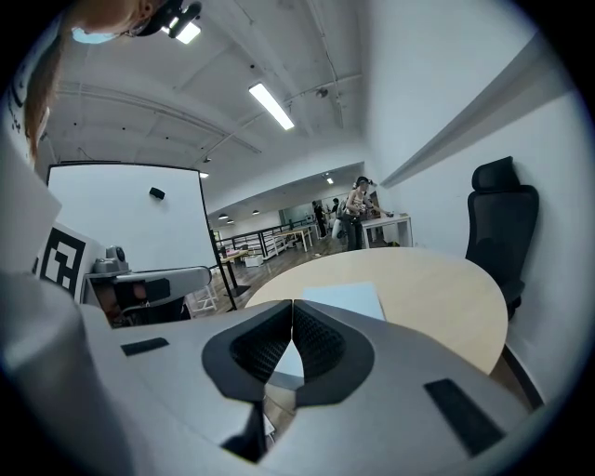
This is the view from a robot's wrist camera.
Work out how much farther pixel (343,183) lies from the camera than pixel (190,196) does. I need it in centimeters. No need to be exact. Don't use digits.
Three hundred eighty centimetres
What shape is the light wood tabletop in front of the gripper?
The tabletop is rounded, like a circle or an oval.
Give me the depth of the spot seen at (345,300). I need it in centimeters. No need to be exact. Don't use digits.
Thirty-six centimetres
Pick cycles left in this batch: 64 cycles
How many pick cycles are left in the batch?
There are 64 cycles left in the batch.
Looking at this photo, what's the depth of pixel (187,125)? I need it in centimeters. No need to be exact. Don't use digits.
Two hundred fifteen centimetres
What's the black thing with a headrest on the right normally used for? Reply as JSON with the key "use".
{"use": "sitting on"}
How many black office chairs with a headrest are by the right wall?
There is one black office chair by the right wall.
